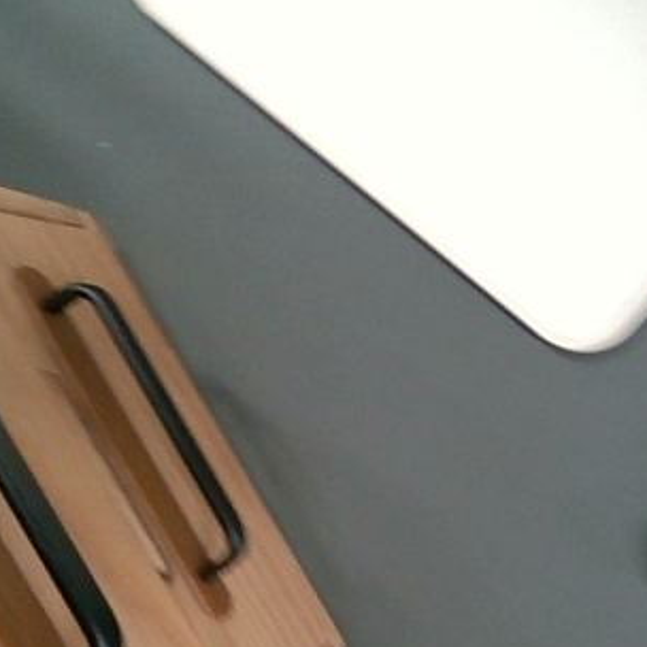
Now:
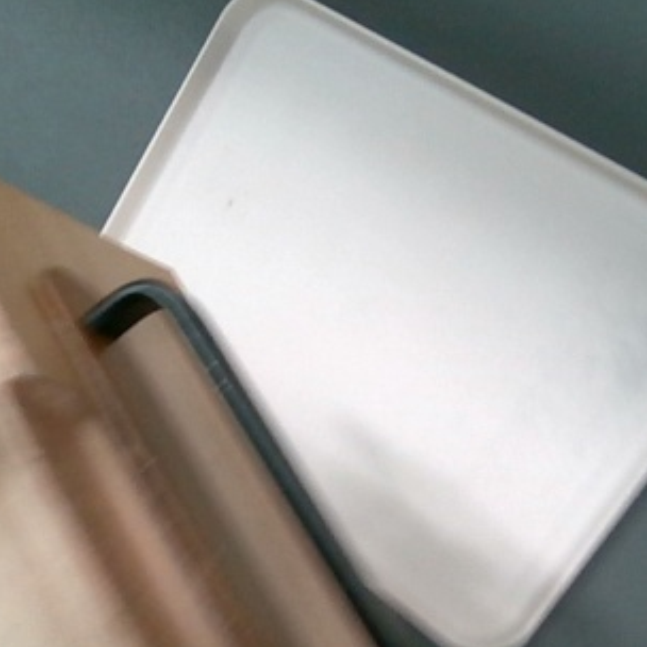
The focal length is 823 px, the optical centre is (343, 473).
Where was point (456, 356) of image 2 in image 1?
[581, 41]
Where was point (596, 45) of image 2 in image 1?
out of view
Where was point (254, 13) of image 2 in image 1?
out of view
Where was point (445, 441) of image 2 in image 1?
[560, 133]
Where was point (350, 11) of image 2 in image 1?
out of view
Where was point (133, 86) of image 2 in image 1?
out of view
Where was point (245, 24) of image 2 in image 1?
out of view
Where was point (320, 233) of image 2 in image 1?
out of view
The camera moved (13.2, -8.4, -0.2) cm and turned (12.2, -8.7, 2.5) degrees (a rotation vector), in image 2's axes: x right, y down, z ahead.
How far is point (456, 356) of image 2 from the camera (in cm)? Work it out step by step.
Same point in image 1: (581, 41)
Lens distortion: small
Without the rotation = (581, 41) rotated by (-12.2, 8.7, -2.5) degrees = (681, 217)
Shift in x = 681 - 456 = 225 px
Pixels from centre = 681 - 343 = 338 px
Depth = (focal length * move right - pixels from centre * move ahead) / shift = (823 * 13.2 - 338 * (-0.2)) / 225 = (10863.6 - (-67.6)) / 225 = 10931.2 / 225 = 48.6 cm
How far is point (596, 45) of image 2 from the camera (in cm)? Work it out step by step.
Same point in image 1: out of view, so can't triangulate
Depth by eye ~ 45.7 cm
